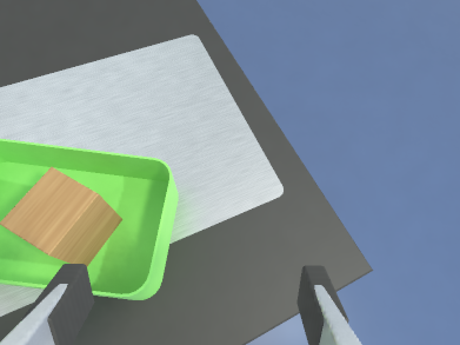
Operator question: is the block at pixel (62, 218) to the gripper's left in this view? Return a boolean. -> true
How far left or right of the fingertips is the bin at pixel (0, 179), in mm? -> The horizontal offset in the image from the tool tip to the bin at pixel (0, 179) is 234 millimeters to the left.
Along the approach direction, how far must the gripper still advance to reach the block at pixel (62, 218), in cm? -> The forward offset of the block at pixel (62, 218) from the gripper's fingertips along the gripper's axis is 12.2 centimeters.
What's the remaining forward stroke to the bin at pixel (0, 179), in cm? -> Measured along the approach axis, the fingertips are short of the bin at pixel (0, 179) by 21.8 centimeters.
